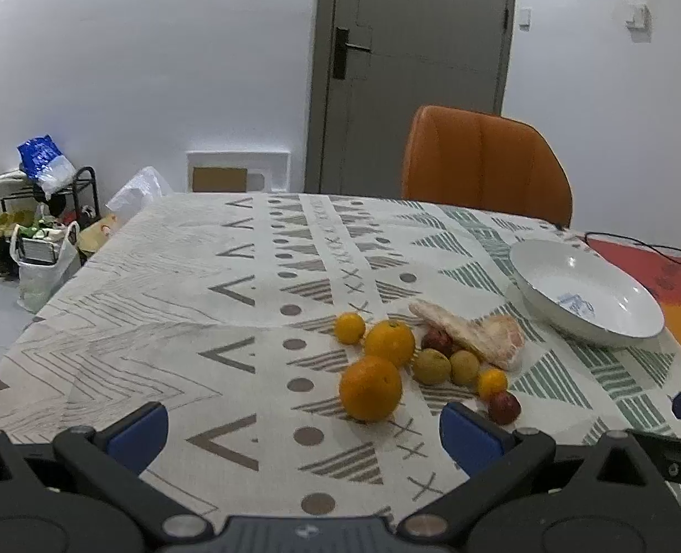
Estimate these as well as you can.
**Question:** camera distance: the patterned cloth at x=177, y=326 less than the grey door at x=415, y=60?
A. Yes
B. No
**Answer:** A

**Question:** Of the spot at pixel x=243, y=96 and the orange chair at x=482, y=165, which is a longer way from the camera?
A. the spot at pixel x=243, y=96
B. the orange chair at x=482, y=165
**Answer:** A

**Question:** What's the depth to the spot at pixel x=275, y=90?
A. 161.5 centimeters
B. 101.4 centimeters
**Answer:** A

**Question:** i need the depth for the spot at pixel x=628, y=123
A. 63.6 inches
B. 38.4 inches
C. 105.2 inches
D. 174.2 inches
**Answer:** B

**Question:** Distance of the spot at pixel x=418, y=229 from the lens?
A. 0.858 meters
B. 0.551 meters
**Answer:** B

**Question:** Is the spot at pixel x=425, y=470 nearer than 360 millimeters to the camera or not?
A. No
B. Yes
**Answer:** B

